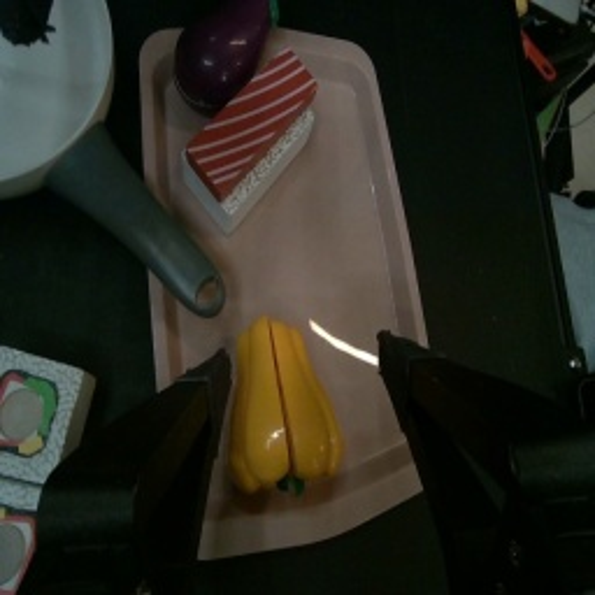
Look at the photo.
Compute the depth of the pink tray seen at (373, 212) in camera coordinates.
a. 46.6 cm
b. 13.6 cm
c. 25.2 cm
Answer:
c. 25.2 cm
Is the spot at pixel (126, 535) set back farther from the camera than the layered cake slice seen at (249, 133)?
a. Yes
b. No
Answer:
b. No
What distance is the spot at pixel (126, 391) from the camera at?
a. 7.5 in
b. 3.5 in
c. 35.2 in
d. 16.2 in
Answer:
a. 7.5 in
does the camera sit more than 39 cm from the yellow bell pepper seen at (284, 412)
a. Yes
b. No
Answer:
b. No
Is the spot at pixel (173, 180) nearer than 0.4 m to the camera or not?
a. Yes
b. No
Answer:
a. Yes
